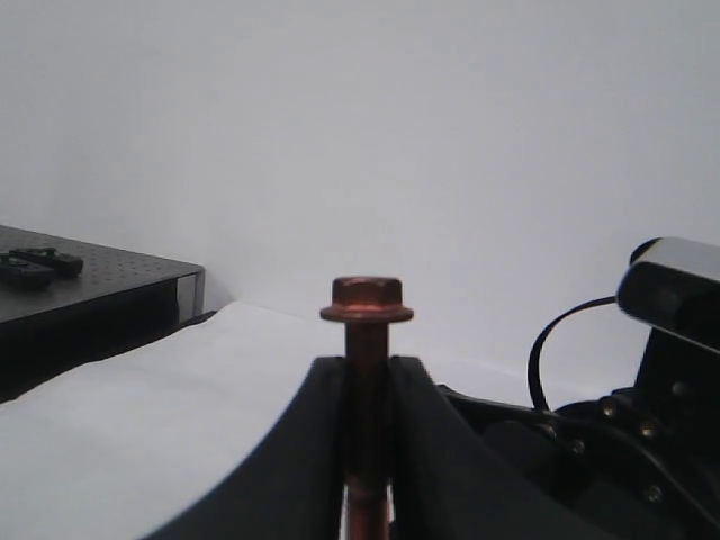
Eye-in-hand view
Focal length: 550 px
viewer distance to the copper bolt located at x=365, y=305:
11.2 cm
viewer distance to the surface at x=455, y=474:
7.4 cm
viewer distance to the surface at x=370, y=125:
75.1 cm
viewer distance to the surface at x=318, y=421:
8.8 cm
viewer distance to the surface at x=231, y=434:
48.9 cm
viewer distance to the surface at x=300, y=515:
6.4 cm
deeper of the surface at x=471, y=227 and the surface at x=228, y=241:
the surface at x=228, y=241
